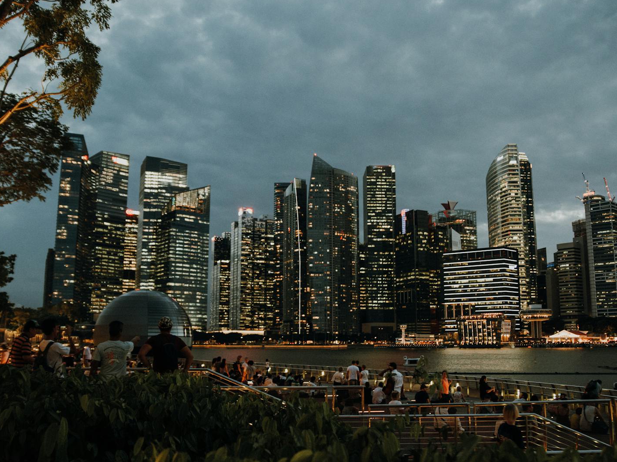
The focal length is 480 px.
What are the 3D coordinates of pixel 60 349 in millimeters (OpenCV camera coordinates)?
(-4656, 2246, 9065)

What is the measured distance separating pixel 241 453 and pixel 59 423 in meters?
1.92

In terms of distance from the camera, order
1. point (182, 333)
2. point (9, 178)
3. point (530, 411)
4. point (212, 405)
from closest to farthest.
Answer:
point (212, 405) < point (530, 411) < point (9, 178) < point (182, 333)

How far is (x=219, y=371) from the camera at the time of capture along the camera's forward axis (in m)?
18.8

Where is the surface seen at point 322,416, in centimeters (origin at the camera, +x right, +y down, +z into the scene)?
(11, 139, 355)

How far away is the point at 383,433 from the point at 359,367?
19.1m

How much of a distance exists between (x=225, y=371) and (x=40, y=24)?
1315 cm

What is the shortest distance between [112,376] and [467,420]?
7.56 metres

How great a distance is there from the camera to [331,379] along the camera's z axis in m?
21.0

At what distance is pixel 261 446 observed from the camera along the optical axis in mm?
2656

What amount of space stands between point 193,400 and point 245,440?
1.83m

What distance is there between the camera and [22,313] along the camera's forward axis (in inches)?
3092

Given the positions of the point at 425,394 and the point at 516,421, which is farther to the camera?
the point at 425,394

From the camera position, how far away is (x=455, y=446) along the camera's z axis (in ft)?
8.50

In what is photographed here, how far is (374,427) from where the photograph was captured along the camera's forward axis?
2968mm

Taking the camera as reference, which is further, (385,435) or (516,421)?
(516,421)

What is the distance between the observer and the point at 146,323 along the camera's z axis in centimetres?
4612

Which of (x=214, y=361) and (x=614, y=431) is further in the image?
(x=214, y=361)

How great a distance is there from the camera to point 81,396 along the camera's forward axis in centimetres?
409

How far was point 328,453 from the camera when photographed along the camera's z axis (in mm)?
2020

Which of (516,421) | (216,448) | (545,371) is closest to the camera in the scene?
(216,448)

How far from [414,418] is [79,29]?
1387cm

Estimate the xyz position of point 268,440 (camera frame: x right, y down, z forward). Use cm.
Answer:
(-25, 133, 300)
